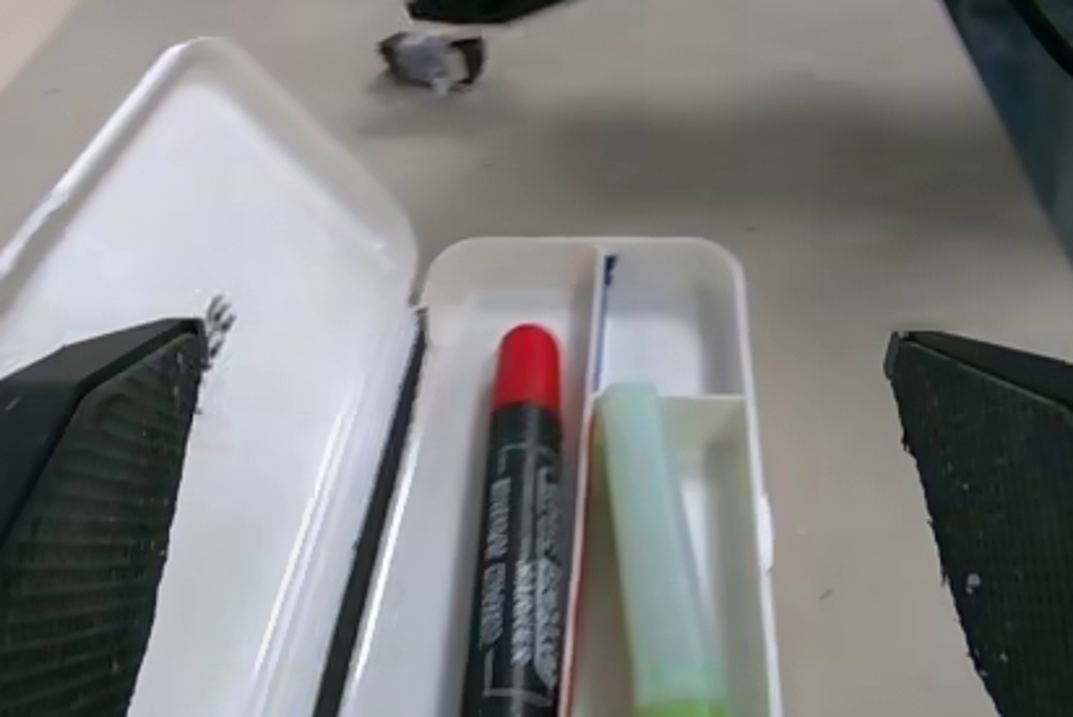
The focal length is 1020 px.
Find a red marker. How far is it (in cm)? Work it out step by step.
Position in the image: (514, 655)
Edges: (477, 578), (562, 585)
Span in the image = sqrt((562 - 477)**2 + (585 - 578)**2) = 85 px
Actual span ~ 1.7 cm
Depth = focal length * actual span / span in the image = 1020 * 1.7 / 85 = 20.4 cm
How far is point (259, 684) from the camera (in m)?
0.20
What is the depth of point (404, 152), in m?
0.36
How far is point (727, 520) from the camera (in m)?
0.22
